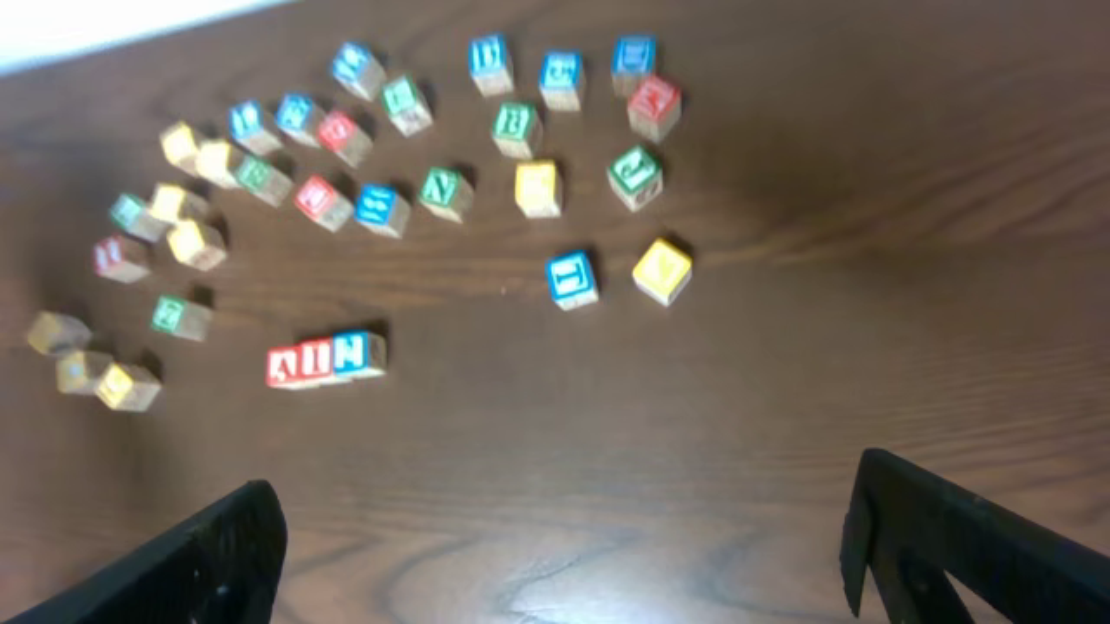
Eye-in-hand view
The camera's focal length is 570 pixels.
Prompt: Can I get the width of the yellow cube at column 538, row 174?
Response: 3.4 centimetres.

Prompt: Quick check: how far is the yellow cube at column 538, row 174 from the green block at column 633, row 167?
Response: 7.2 centimetres.

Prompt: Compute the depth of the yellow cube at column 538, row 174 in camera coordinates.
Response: 42.8 centimetres.

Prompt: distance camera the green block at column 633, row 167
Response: 41.2 centimetres.

